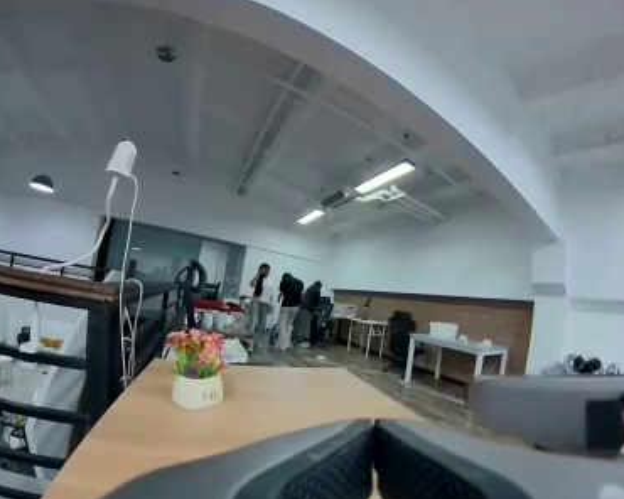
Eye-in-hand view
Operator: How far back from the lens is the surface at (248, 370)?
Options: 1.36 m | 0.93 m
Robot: 0.93 m
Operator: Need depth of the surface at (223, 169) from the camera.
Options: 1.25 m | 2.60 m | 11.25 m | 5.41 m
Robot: 5.41 m
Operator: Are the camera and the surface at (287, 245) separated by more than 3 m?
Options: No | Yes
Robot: Yes
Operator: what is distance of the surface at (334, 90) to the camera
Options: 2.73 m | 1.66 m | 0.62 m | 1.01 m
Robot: 2.73 m
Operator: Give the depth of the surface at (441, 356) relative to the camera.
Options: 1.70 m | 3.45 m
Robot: 3.45 m
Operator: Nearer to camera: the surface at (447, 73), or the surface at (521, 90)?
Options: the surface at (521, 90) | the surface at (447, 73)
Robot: the surface at (447, 73)
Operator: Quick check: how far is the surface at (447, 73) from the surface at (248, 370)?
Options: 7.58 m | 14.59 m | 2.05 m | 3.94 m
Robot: 2.05 m
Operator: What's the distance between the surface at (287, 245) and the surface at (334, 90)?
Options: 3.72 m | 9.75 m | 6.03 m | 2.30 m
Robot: 3.72 m
